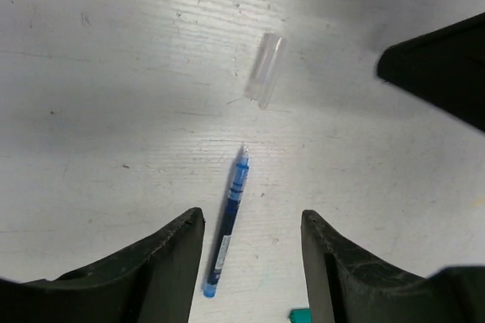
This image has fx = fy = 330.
how much left or right till im lined up with the blue pen located at [241, 167]
Tell me briefly.
Answer:
Maybe 0.009 metres left.
How far is it, along the gripper's heading, from the fingertips to the blue pen located at [241, 167]? Tell me briefly.
Answer:
Still 0.064 metres.
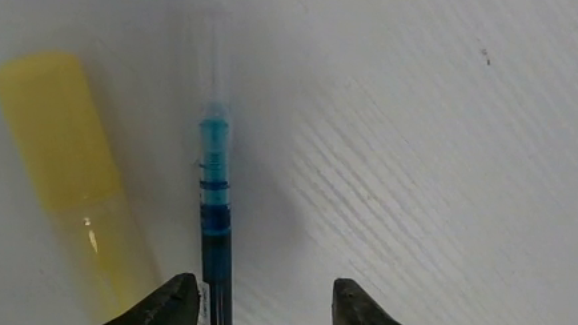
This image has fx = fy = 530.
how much left or right till im lined up with the yellow-capped marker located at [41, 88]
Tell me briefly.
Answer:
Maybe 0.061 metres left.
How far is it, along the gripper's heading, from the fingertips to the yellow-capped marker located at [41, 88]? Tell me briefly.
Answer:
Still 0.039 metres.
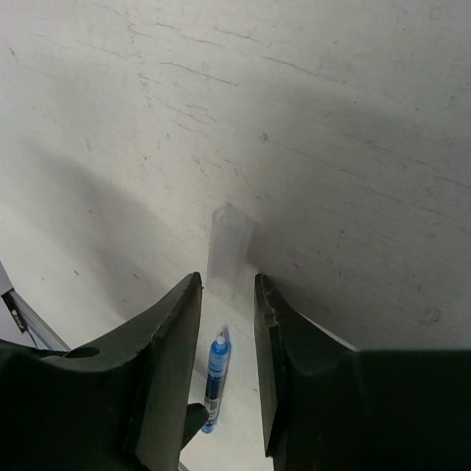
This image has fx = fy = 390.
how much left or right till im lined up with the blue pen located at [220, 347]
Tell me briefly.
Answer:
Maybe 0.005 metres left.
